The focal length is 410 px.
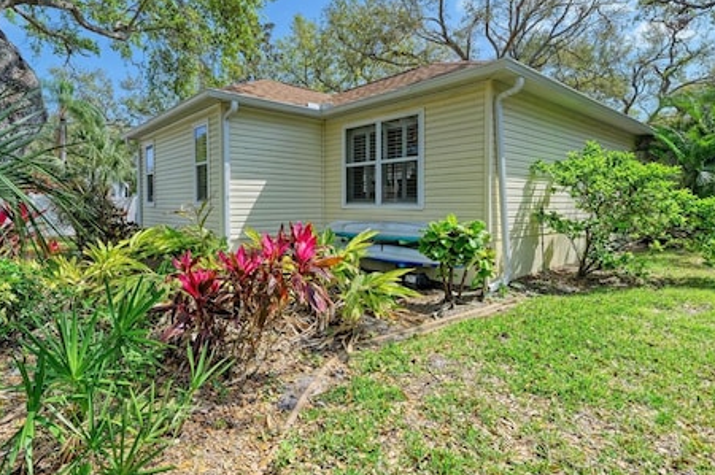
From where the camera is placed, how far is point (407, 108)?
669 cm

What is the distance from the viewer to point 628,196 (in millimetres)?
6678

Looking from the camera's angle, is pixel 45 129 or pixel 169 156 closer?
pixel 45 129

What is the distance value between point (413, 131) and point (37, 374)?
605cm

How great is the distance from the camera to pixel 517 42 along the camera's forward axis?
17.8 metres

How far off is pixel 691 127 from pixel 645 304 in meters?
7.32

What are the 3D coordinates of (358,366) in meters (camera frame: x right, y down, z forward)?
(-0.02, 1.08, 3.62)

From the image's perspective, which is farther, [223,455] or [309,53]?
[309,53]

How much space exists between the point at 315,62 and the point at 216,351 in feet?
60.4

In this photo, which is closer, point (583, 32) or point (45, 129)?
point (45, 129)

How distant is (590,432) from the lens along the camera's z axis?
2883 millimetres

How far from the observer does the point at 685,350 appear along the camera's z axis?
416 cm

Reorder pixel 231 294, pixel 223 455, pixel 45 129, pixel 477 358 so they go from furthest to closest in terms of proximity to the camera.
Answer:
pixel 477 358, pixel 231 294, pixel 223 455, pixel 45 129

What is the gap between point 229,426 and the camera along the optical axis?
8.72 feet

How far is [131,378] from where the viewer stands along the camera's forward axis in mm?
2769

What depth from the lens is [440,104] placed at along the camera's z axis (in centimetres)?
635

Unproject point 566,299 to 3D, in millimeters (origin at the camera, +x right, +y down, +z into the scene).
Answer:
(2663, 769, 5818)

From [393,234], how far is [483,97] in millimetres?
2397

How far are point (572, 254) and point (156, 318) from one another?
7.73 m

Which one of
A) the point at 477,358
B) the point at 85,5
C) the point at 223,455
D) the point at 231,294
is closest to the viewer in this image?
the point at 223,455

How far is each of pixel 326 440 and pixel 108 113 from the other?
92.9ft

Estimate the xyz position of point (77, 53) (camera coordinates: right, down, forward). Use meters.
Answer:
(-7.12, -4.67, 9.23)

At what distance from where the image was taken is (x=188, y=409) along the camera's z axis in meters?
2.44
